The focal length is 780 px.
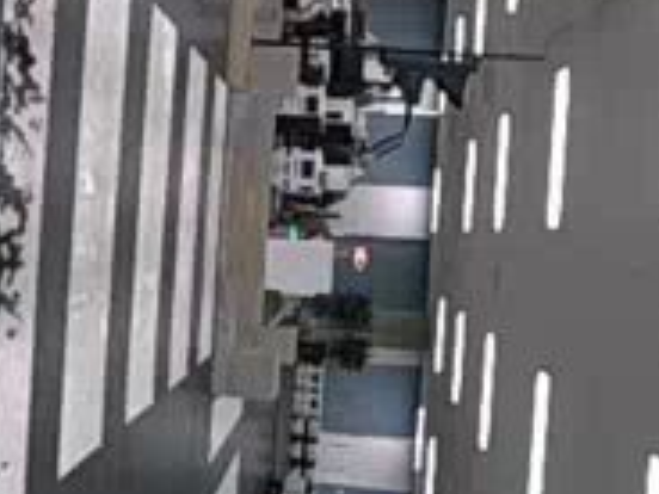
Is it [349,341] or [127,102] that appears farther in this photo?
[349,341]

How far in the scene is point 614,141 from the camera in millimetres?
5194

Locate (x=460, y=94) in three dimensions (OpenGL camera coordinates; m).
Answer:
(1.034, 1.242, -6.508)

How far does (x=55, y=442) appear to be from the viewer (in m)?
3.012

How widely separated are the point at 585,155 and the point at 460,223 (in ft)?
20.385

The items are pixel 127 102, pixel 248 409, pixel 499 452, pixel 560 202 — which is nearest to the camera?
pixel 127 102

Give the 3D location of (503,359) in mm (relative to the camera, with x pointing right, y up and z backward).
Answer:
(1700, -1131, -8157)

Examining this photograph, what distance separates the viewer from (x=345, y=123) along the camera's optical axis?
32.850 feet

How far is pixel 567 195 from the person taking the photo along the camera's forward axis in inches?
243.08

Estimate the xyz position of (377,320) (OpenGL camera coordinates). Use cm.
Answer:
(89.4, -145.5, -1577.2)

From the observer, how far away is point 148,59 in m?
3.933

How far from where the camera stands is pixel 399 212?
15.584 meters

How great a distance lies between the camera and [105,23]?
3.229 meters

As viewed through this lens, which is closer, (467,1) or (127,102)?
(127,102)

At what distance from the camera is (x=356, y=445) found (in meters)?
16.023

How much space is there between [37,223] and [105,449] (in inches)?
57.89

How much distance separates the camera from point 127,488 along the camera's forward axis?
412.0 centimetres

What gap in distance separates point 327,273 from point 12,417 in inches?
265.38

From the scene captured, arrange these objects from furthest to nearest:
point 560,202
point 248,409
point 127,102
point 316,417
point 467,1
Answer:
point 316,417
point 467,1
point 248,409
point 560,202
point 127,102

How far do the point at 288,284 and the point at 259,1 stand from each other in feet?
10.955

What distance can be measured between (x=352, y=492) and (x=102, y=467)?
12.928 meters

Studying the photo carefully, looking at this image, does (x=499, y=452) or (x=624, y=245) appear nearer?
(x=624, y=245)

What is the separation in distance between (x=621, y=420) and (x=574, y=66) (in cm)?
280.3
